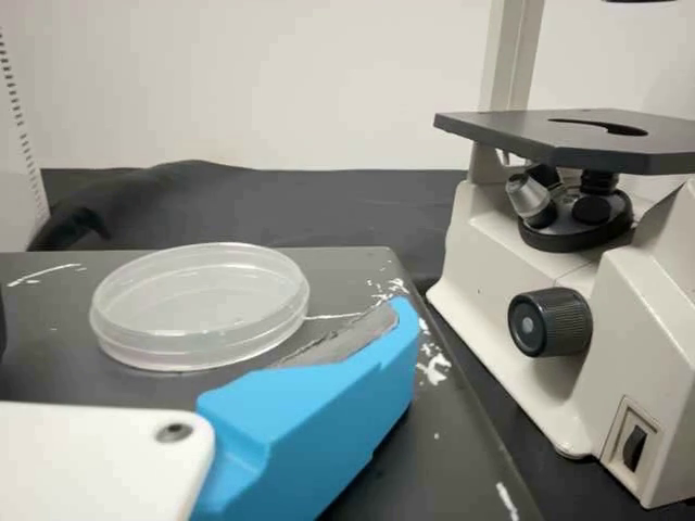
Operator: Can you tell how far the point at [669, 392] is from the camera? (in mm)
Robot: Approximately 228 mm.
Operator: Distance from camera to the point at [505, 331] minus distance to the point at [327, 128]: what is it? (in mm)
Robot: Approximately -640 mm.
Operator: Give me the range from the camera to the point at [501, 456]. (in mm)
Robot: Approximately 134 mm.
